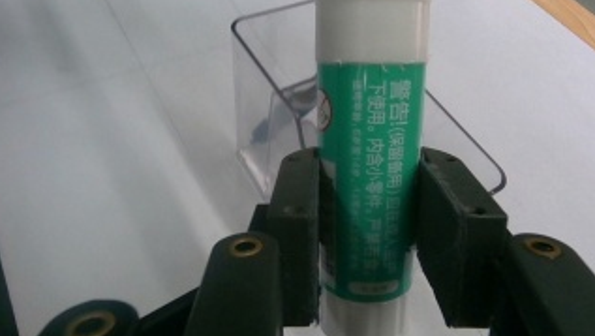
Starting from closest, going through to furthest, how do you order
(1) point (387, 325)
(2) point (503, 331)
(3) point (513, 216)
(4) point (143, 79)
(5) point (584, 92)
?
1. (2) point (503, 331)
2. (1) point (387, 325)
3. (3) point (513, 216)
4. (4) point (143, 79)
5. (5) point (584, 92)

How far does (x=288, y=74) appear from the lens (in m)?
0.23

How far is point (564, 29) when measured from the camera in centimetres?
39.1

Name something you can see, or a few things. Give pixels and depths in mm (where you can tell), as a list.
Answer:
- clear holder [263,94]
- glue stick [368,111]: 83 mm

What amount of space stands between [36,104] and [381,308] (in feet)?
0.89

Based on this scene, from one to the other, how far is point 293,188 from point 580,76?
0.39 meters

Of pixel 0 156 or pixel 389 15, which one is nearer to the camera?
pixel 389 15

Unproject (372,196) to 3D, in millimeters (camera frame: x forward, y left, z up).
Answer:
(88, -16, -6)

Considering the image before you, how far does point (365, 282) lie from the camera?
93mm

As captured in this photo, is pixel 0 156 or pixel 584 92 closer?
pixel 0 156

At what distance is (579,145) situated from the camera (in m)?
0.31

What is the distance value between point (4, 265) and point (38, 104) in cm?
10.8

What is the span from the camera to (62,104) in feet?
0.91

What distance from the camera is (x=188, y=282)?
225mm

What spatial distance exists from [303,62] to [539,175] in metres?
0.20

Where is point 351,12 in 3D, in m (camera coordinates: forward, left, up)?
(0.078, -0.011, 0.030)

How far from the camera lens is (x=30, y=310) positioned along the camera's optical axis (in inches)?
8.30

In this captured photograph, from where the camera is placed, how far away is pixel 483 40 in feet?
1.20
